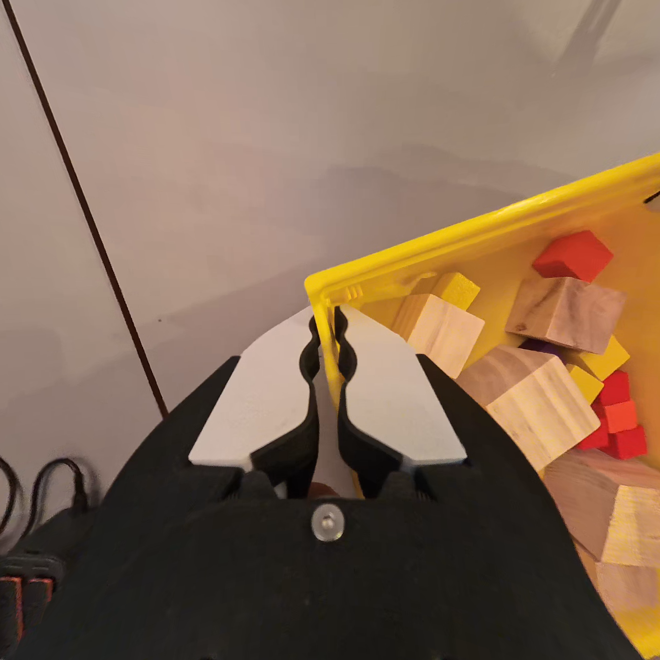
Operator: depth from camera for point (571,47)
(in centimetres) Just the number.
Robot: 19
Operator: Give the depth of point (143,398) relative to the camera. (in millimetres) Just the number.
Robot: 220
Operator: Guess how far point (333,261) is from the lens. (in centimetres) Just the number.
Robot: 20
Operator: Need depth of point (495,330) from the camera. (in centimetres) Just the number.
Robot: 20
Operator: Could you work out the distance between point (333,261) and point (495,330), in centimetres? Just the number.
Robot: 13
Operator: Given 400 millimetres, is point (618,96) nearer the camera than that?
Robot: yes
